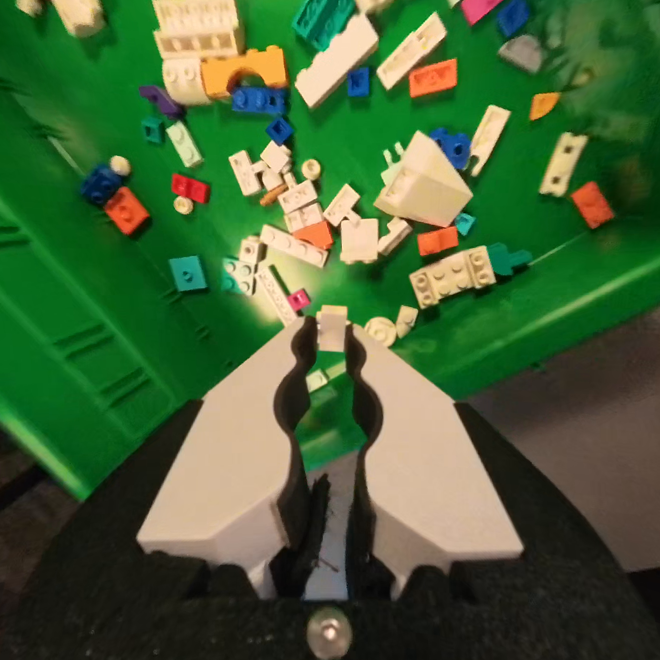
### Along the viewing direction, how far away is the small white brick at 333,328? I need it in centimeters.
14.6 cm

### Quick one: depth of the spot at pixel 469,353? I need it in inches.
5.5 in

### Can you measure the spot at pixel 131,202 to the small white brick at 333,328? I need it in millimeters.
119 mm

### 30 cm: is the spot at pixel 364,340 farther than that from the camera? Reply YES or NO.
NO

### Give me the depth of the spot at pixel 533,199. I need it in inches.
6.3 in

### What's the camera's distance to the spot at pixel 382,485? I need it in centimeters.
7.2 cm

